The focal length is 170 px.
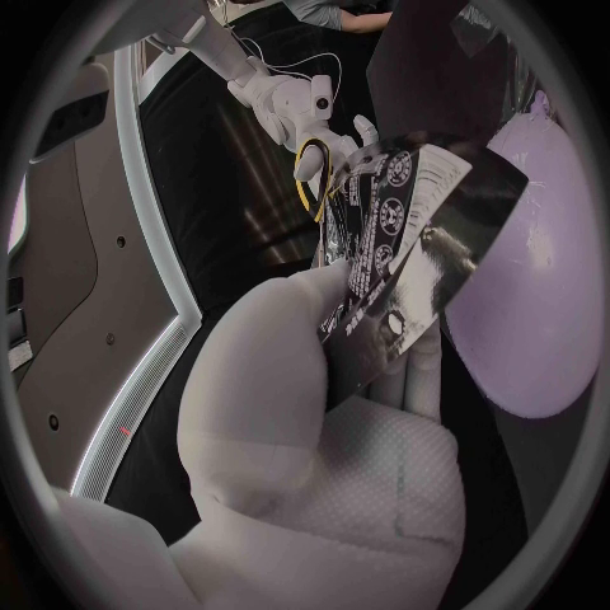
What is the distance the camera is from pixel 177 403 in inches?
32.88

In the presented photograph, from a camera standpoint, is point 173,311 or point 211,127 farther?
point 173,311

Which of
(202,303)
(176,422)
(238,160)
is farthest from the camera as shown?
(202,303)

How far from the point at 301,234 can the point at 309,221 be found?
0.097 metres

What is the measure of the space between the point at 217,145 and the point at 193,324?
121.0 cm

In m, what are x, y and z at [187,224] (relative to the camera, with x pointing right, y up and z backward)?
(-0.957, 0.518, -1.145)

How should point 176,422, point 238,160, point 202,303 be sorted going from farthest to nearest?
point 202,303 > point 238,160 > point 176,422

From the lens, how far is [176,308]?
1.216 m

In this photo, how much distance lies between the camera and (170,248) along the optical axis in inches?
45.39

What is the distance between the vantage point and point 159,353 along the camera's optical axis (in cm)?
100.6

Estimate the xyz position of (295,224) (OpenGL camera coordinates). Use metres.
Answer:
(-0.078, 0.455, -1.171)

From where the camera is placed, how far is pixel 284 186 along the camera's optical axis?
1062mm

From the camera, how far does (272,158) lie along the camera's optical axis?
0.986 metres

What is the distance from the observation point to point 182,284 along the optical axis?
127.5 centimetres

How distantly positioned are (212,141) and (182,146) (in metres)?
0.260

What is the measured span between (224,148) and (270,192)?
0.441 meters

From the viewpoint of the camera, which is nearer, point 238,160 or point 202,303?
point 238,160

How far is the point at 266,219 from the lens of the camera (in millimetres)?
1165

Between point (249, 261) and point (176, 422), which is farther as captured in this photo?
point (249, 261)

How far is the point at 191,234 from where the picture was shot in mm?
1185

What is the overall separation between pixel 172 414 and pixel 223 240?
1047 millimetres

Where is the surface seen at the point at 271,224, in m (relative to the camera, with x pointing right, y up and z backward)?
(-0.253, 0.464, -1.180)

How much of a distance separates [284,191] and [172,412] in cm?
135.1
